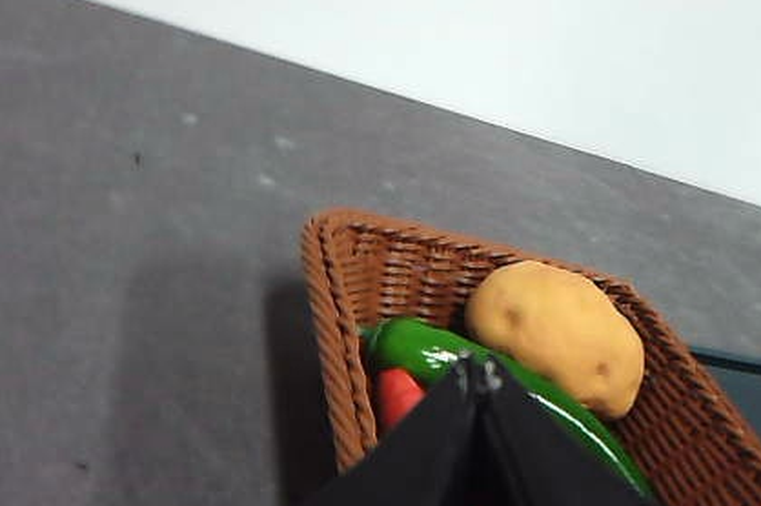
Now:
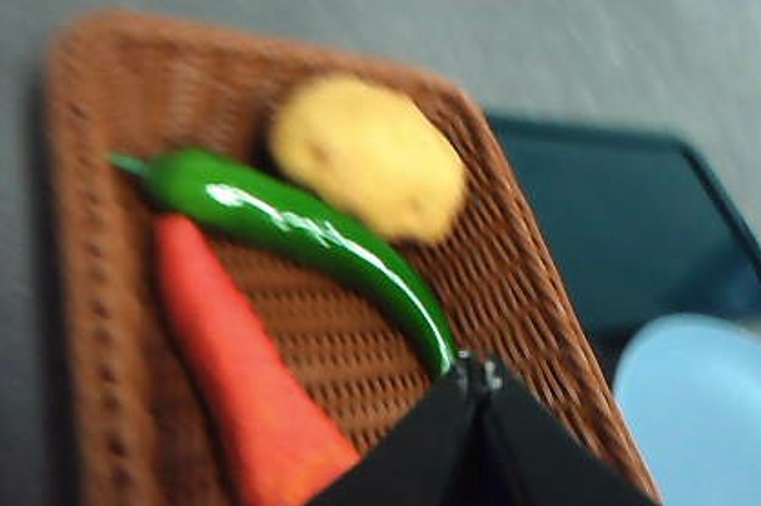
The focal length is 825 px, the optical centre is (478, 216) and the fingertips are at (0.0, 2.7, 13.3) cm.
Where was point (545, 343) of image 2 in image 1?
[755, 500]
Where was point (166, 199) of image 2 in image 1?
[387, 357]
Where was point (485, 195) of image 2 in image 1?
[667, 373]
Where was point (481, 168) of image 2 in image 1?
[659, 350]
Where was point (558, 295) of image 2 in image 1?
[760, 454]
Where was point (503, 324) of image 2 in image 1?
[706, 488]
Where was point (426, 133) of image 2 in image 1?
[607, 303]
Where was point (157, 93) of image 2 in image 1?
[377, 278]
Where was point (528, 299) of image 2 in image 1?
[729, 460]
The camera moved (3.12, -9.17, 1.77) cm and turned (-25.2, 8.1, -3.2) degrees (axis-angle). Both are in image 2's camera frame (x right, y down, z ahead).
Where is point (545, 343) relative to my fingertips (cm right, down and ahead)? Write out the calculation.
Same point in image 1: (755, 500)
Lens distortion: small
Without the rotation = (755, 500) rotated by (25.2, -8.1, 3.2) degrees = (613, 133)
Parallax in y = 133 - 343 = -210 px
Pixels from centre = 133 - 216 = -83 px
Depth = (focal length * move down - pixels from centre * move ahead) / parallax = (825 * (-9.17) - (-83) * 1.77) / (-210) = (-7565.25 - (-146.91)) / (-210) = -7418.34 / (-210) = 35.3 cm
Right of the camera = (x - centre x) * depth / focal length = (545 - 478) * 35.3 / 825 = 2.9 cm
Down from the camera = (y - centre y) * depth / focal length = (343 - 216) * 35.3 / 825 = 5.4 cm
From the fingertips = (right, down, depth) - fingertips = (2.9, 5.4, 35.3) - (0.0, 2.7, 13.3) = (2.9, 2.7, 22.0) cm
Is that point where the fingertips would close? no
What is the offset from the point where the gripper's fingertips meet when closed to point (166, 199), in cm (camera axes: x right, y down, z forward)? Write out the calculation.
Same point in image 1: (387, 357)
Lens distortion: small
Without the rotation = (387, 357) rotated by (25.2, -8.1, 3.2) degrees = (263, -24)
Parallax in y = -24 - 199 = -223 px
Pixels from centre = -24 - 216 = -240 px
Depth = (focal length * move down - pixels from centre * move ahead) / parallax = (825 * (-9.17) - (-240) * 1.77) / (-223) = (-7565.25 - (-424.8)) / (-223) = -7140.45 / (-223) = 32.0 cm
Right of the camera = (x - centre x) * depth / focal length = (166 - 478) * 32.0 / 825 = -12.1 cm
Down from the camera = (y - centre y) * depth / focal length = (199 - 216) * 32.0 / 825 = -0.7 cm
From the fingertips = (right, down, depth) - fingertips = (-12.1, -0.7, 32.0) - (0.0, 2.7, 13.3) = (-12.1, -3.4, 18.7) cm
Is that point where the fingertips would close? no
